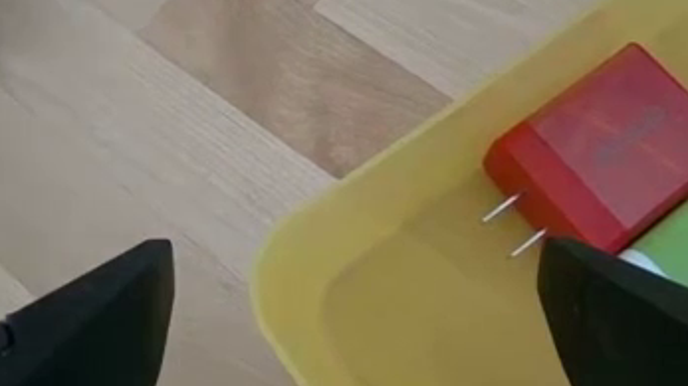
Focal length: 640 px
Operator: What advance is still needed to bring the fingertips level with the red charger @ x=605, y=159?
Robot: 7.6 cm.
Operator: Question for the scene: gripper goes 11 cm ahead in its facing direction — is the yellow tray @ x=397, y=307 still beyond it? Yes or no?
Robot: No.
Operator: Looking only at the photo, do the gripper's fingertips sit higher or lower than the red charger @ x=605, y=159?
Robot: Lower.
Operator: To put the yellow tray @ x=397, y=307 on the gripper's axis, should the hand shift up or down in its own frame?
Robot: Down.
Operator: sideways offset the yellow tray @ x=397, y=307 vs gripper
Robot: Right: 1.8 cm.
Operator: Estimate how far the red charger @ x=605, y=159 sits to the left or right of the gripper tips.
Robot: Right: 7.4 cm.
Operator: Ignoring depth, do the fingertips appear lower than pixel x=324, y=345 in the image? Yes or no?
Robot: No.
